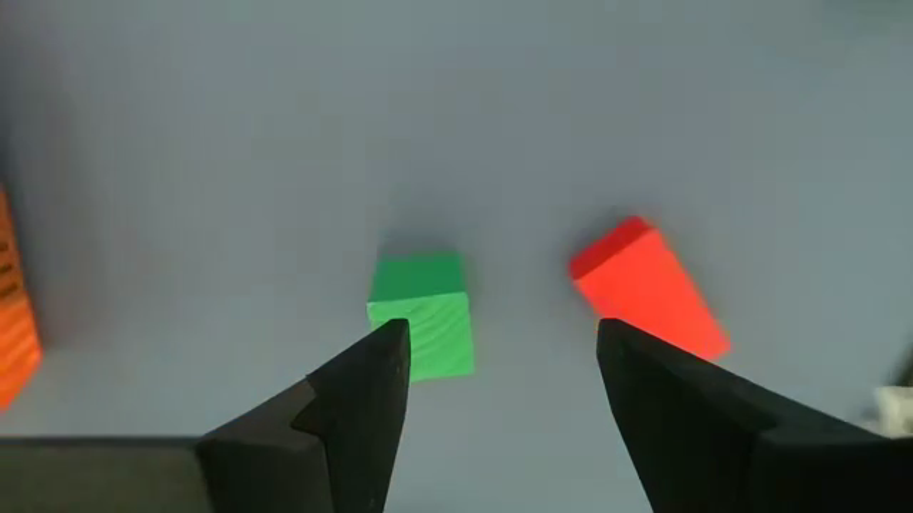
Operator: Is it accurate to tell a viewer of this photo that the green cube @ <420, 312> sits on the left side of the red bar @ <649, 289>?
(1) no
(2) yes
Robot: 2
Operator: If a visual-servo error is the green cube @ <420, 312>'s pixel position minus the red bar @ <649, 289>'s, does the x part of that error point right or left?
(1) right
(2) left
Robot: 2
